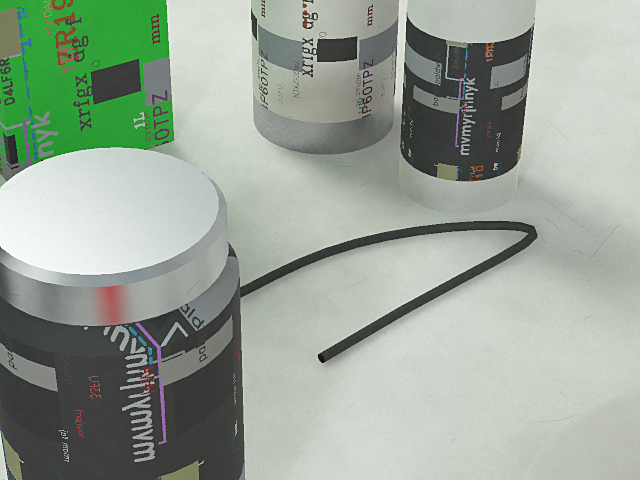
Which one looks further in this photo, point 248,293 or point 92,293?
point 248,293

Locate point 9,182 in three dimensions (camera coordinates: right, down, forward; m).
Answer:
(-0.076, -0.014, 0.352)

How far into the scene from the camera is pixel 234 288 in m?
0.350

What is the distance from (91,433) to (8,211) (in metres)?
0.057

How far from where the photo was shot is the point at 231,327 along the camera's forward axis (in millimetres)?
352

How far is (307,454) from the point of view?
0.441 metres

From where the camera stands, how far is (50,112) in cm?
55.2

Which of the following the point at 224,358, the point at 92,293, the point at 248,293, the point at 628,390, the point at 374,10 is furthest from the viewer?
the point at 374,10

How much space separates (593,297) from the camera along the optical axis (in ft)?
1.668

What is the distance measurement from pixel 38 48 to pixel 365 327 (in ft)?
0.540

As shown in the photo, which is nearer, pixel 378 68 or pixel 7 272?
pixel 7 272

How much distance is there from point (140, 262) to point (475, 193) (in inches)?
9.60

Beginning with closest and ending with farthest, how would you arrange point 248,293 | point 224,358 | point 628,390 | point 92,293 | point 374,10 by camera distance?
point 92,293
point 224,358
point 628,390
point 248,293
point 374,10

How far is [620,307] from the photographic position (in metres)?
0.504

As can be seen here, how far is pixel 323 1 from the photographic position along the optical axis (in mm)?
547

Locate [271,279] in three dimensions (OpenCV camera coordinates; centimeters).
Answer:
(-1.7, 1.4, 51.2)

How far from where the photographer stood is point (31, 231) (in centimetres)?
33.5

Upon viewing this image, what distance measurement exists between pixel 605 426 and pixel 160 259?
167mm

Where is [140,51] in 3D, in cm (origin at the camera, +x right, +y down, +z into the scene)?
(-7.0, -7.4, 56.2)

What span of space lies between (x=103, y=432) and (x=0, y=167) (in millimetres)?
248

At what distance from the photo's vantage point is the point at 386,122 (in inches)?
23.43

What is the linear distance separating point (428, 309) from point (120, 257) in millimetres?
195

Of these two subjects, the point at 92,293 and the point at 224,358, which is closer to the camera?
the point at 92,293
